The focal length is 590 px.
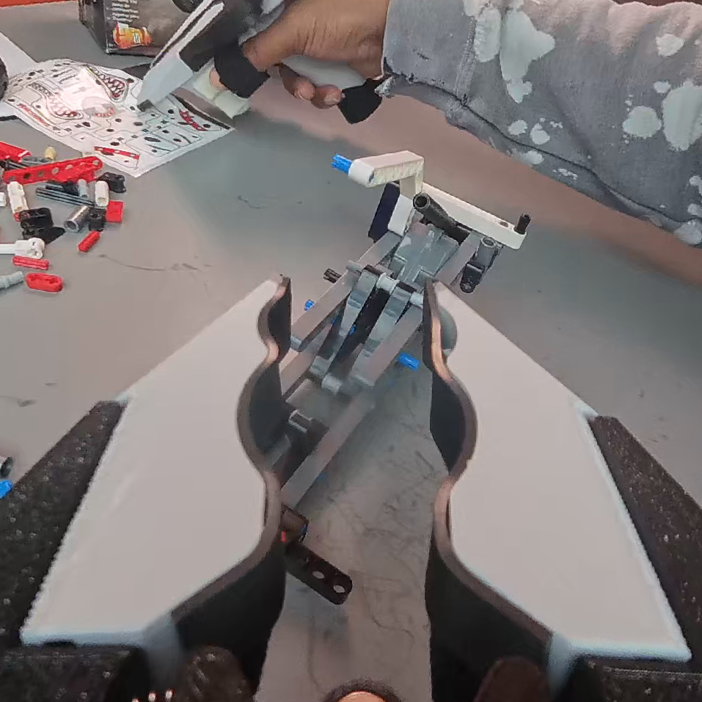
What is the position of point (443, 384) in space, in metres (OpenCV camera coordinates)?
(0.016, 0.006, 0.102)

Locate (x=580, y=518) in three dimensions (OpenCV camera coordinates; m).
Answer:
(0.030, 0.022, 0.076)

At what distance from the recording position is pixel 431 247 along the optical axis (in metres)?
0.27

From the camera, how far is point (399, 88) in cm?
40.0

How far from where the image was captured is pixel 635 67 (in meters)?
0.32

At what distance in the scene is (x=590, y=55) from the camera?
325mm

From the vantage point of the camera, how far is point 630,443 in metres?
0.09

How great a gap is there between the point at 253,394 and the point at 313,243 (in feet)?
0.85

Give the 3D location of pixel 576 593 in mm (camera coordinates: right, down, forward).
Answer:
(26, 28, 67)

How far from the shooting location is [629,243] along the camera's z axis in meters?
0.43

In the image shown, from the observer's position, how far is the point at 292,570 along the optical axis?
19.3 centimetres

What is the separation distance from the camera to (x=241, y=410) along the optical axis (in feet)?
0.31

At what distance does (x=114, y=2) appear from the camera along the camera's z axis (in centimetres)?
46.2
